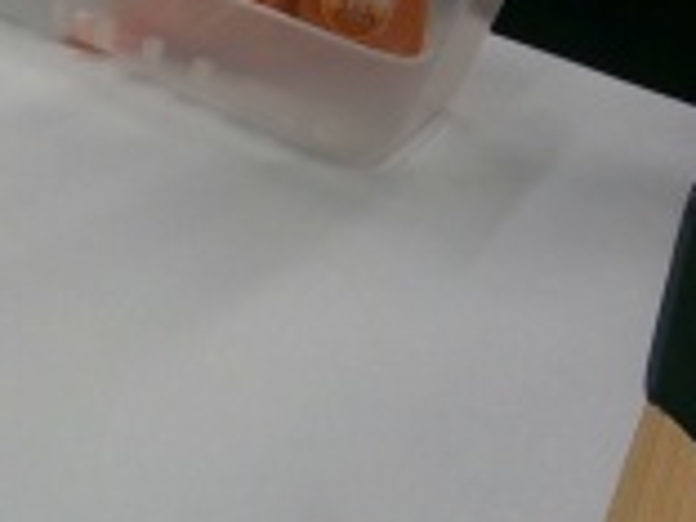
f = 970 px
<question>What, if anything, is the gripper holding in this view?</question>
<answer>Nothing visible</answer>
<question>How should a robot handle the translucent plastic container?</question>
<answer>Grip it gently by its sides and keep it level so the contents don't spill.</answer>
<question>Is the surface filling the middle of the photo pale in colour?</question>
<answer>Yes, it's pale grey or white</answer>
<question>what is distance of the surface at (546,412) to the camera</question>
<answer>30.5 cm</answer>
